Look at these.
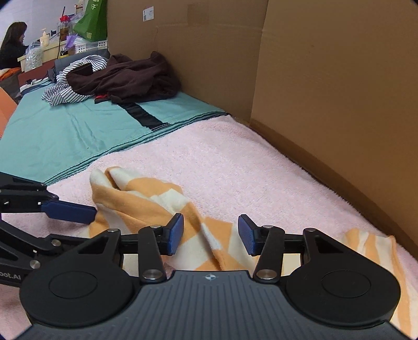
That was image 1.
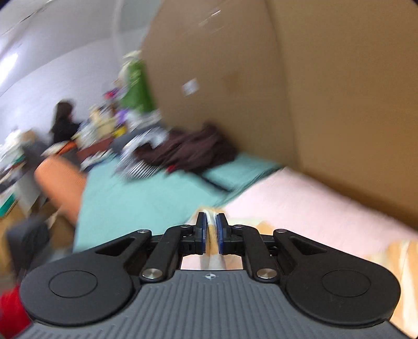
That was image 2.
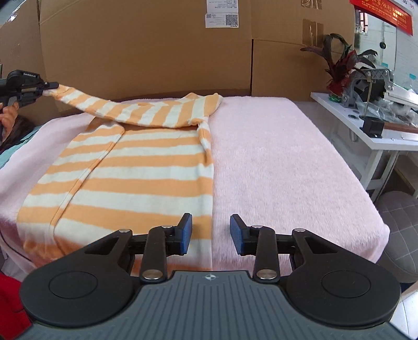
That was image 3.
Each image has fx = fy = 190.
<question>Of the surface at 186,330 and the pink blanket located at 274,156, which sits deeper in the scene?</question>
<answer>pink blanket located at 274,156</answer>
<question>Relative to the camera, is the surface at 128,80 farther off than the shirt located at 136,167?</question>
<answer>yes</answer>
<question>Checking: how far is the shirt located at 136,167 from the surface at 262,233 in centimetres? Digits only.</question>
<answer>19.8</answer>
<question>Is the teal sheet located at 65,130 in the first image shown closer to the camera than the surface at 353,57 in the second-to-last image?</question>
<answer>no</answer>
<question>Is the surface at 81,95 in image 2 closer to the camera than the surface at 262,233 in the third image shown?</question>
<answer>no</answer>
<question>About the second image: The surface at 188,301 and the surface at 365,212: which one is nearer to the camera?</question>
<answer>surface at 188,301</answer>
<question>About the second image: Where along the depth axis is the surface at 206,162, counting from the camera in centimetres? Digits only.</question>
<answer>50.0</answer>
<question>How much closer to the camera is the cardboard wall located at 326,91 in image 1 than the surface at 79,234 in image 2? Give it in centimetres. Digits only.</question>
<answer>19.4</answer>
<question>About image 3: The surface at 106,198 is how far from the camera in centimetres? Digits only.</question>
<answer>19.8</answer>
